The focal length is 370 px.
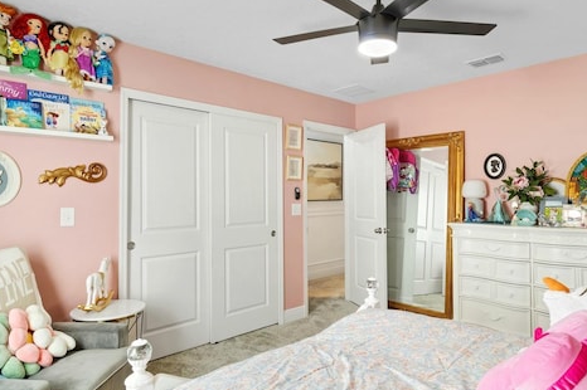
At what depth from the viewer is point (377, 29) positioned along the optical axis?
75.4 inches

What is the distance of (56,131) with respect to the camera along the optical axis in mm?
2603

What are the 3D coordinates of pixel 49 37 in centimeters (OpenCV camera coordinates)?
(-164, -107, 259)

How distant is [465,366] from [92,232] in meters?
2.58

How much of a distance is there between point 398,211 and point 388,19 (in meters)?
2.84

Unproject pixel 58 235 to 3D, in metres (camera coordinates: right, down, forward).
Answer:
(-1.62, 0.28, 2.65)

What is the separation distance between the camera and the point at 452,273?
3833 mm

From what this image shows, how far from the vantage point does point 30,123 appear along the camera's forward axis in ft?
8.28

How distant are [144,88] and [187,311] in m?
1.91

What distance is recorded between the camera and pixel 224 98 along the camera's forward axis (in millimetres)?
3543

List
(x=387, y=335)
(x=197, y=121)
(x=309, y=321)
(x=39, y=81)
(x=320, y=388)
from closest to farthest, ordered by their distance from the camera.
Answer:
(x=320, y=388) < (x=387, y=335) < (x=39, y=81) < (x=197, y=121) < (x=309, y=321)

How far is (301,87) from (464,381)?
133 inches

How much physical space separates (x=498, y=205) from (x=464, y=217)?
16.8 inches

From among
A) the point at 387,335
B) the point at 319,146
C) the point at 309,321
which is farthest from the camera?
the point at 319,146

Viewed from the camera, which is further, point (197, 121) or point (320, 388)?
point (197, 121)

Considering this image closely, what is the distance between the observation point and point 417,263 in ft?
13.9

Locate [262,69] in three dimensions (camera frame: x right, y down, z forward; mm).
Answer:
(-286, -1181, 3535)

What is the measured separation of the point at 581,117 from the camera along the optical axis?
309 cm

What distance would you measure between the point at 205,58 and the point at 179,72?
257mm

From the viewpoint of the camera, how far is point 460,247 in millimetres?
3470

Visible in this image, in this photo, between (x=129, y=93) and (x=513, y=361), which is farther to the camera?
(x=129, y=93)

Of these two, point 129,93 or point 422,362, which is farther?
point 129,93

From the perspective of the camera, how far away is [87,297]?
2726 mm
